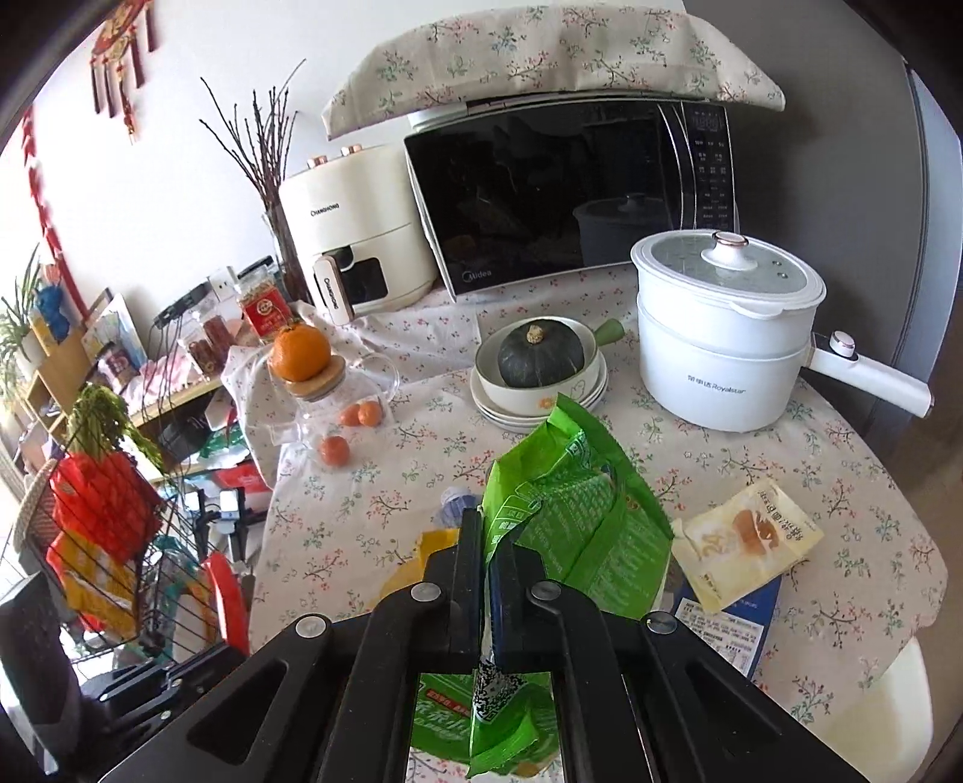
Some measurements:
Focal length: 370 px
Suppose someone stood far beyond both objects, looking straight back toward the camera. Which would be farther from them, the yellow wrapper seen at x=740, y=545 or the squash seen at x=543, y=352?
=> the yellow wrapper
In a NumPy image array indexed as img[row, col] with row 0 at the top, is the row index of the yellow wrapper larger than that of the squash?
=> yes
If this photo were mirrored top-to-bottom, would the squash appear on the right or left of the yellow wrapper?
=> left
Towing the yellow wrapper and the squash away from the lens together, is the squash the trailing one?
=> no
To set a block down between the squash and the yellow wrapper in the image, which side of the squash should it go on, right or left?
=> right
